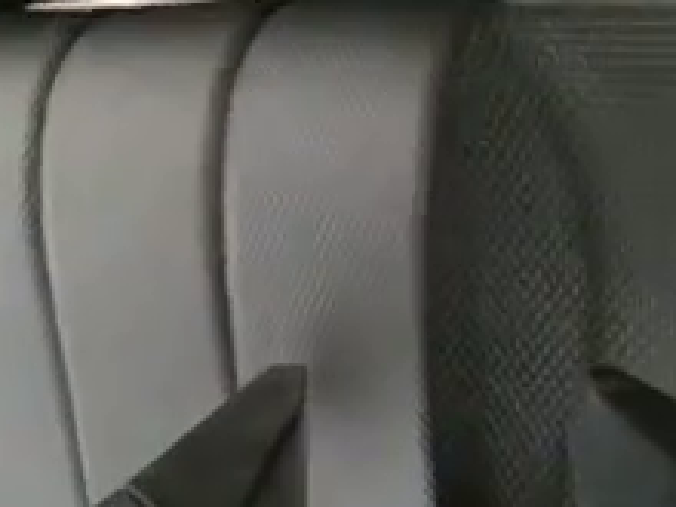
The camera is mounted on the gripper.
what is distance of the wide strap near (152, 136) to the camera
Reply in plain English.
Its depth is about 12.5 centimeters.
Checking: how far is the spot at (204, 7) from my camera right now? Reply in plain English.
It's about 13.0 centimeters away.
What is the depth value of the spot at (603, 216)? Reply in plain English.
Roughly 12.4 centimeters from the viewpoint.
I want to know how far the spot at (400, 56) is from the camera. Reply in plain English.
Its depth is about 11.7 centimeters.
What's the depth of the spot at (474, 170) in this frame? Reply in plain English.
12.6 centimeters, roughly.
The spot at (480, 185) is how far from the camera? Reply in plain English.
Roughly 12.6 centimeters from the viewpoint.
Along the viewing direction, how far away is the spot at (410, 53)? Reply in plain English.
Close to 11.7 centimeters.
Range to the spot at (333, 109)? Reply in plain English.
Approximately 11.8 centimeters.
